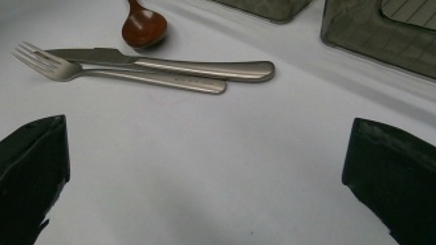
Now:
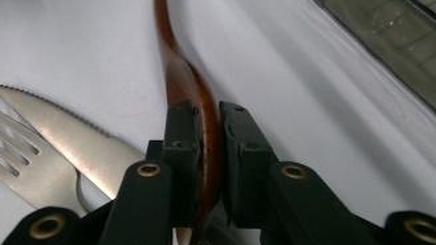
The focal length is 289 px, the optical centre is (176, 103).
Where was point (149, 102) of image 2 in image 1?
[108, 37]
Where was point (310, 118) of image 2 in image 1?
[175, 19]
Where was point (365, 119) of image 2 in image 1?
[196, 13]
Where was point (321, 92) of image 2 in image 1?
[179, 11]
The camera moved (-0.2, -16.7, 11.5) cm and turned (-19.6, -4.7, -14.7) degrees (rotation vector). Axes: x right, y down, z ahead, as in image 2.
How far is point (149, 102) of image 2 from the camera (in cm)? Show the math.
Same point in image 1: (108, 37)
Lens distortion: small
Without the rotation = (108, 37) rotated by (19.6, 4.7, 14.7) degrees = (159, -93)
Parallax in y = -93 − 102 = -195 px
Pixels from centre = -93 − 103 = -196 px
Depth = (focal length × move down − pixels from centre × move ahead) / parallax = (289 × (-16.7) − (-196) × 11.5) / (-195) = (-4826.3 − (-2254)) / (-195) = -2572.3 / (-195) = 13.2 cm
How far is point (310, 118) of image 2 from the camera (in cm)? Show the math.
Same point in image 1: (175, 19)
Lens distortion: small
Without the rotation = (175, 19) rotated by (19.6, 4.7, 14.7) degrees = (241, -99)
Parallax in y = -99 − 118 = -217 px
Pixels from centre = -99 − 103 = -202 px
Depth = (focal length × move down − pixels from centre × move ahead) / parallax = (289 × (-16.7) − (-202) × 11.5) / (-217) = (-4826.3 − (-2323)) / (-217) = -2503.3 / (-217) = 11.5 cm
